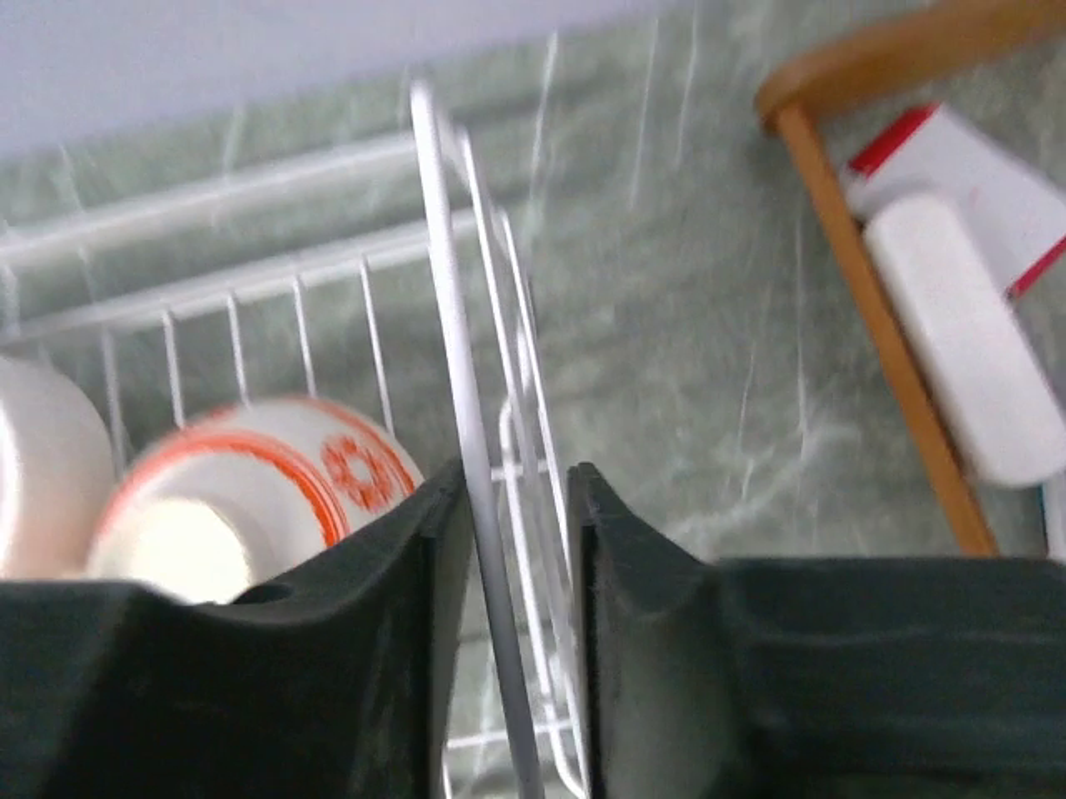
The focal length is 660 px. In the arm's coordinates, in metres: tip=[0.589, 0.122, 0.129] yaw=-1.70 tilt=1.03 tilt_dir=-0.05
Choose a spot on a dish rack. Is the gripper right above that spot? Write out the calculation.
Dish rack: pixel (435, 145)
Spot straight below the gripper: (531, 468)
Error right in the image ≈ -0.017 m
Error up in the image ≈ 0.067 m
Image right, in the arm's axes = (cos(yaw), sin(yaw)) = (cos(-1.70), sin(-1.70)) = (-0.129, -0.992)
Image up, in the arm's axes = (-sin(yaw), cos(yaw)) = (0.992, -0.129)
Move = error right × image right + error up × image up = -0.017 × (-0.129, -0.992) + 0.067 × (0.992, -0.129) = (0.069, 0.008) m
New position = tip + move = (0.589, 0.122) + (0.069, 0.008) = (0.658, 0.130) m
Distance to move = √(0.069² + 0.008²) = 0.069 m
Lined up (within 0.02 m)? 0.069 ≥ 0.02, so no
